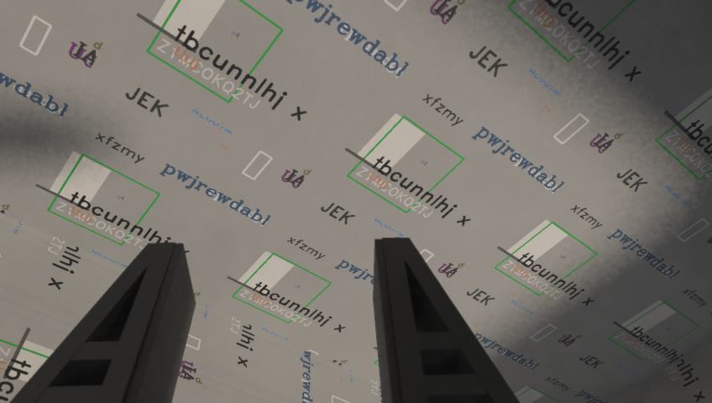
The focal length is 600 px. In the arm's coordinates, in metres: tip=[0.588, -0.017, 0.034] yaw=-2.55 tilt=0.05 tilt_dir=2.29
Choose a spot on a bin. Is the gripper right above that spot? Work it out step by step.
Bin: at (352, 150)
Where the gripper would land: (291, 144)
Offset right in the picture ≈ 0.016 m
Offset up in the picture ≈ -0.002 m
Picture right, in the arm's axes = (cos(yaw), sin(yaw)) = (cos(-2.55), sin(-2.55)) = (-0.830, -0.558)
Picture up, in the arm's axes = (-sin(yaw), cos(yaw)) = (0.558, -0.830)
Move = offset right × picture right + offset up × picture up = 0.016 × (-0.830, -0.558) + (-0.002) × (0.558, -0.830) = (-0.014, -0.007) m
Goal = tip + move = (0.588, -0.017) + (-0.014, -0.007) = (0.574, -0.024) m
Length of the move = √((-0.014)² + (-0.007)²) = 0.016 m
Lined up (within 0.02 m)? 0.016 < 0.02, so yes
